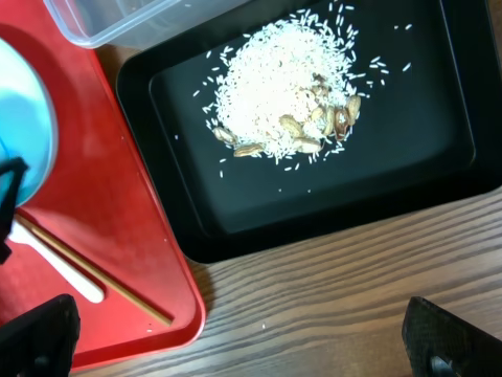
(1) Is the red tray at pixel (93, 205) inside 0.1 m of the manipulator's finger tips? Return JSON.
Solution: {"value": false}
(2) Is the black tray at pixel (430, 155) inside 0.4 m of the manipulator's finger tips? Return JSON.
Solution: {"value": true}
